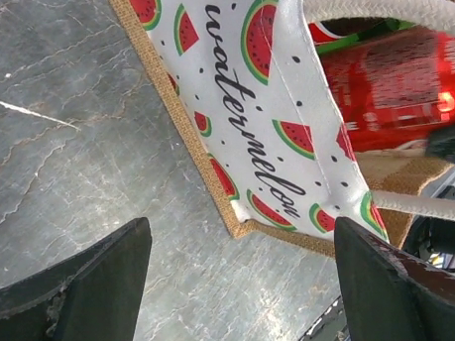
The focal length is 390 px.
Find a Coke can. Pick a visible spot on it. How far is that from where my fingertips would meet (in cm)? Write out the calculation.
Where the fingertips would meet: pixel (239, 221), depth: about 14.9 cm
Coke can: pixel (389, 83), depth: about 19.3 cm
Forward = object depth - fingertip depth = 19.3 - 14.9 = 4.4 cm
Right of the fingertips: about 7.4 cm
Down from the fingertips: about -6.3 cm
Total distance = sqrt(forward^2 + right^2 + down^2) = sqrt(4.4^2 + 7.4^2 + (-6.3)^2) = 10.7 cm
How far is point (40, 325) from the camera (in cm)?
6.9
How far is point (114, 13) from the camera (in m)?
0.265
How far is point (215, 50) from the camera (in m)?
0.228
